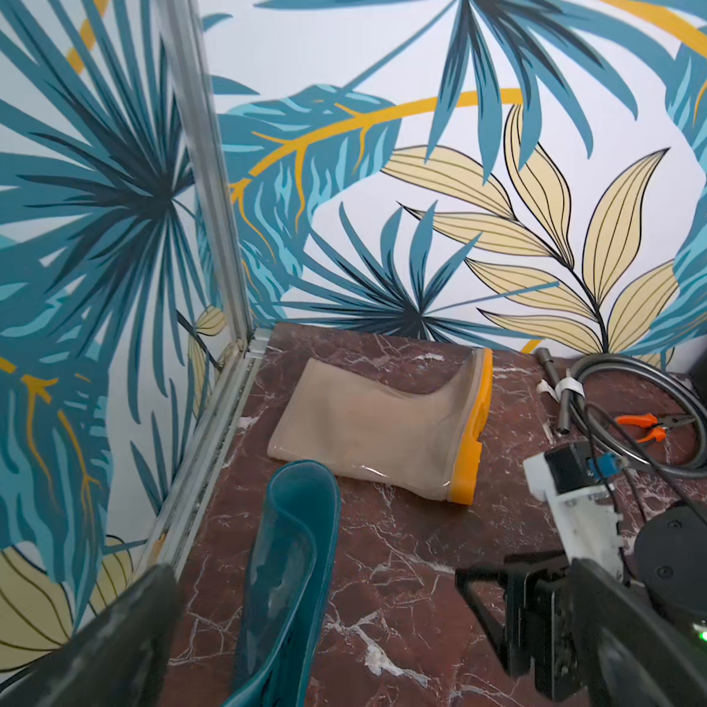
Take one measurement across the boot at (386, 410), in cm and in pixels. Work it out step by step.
Actual size ≈ 26.3 cm
Edges: (293, 394), (482, 428)
Apparent size = √((482 - 293)² + (428 - 394)²) = 192 px
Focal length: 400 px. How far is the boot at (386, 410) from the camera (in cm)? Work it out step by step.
Distance from the camera = focal length · actual size / apparent size = 400 · 26.3 / 192 = 54.8 cm
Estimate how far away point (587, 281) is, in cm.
62.1
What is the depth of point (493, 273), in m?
0.622
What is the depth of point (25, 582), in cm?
31.9
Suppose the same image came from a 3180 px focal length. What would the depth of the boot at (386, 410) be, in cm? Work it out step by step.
Distance from the camera = focal length · actual size / apparent size = 3180 · 26.3 / 192 = 435.6 cm
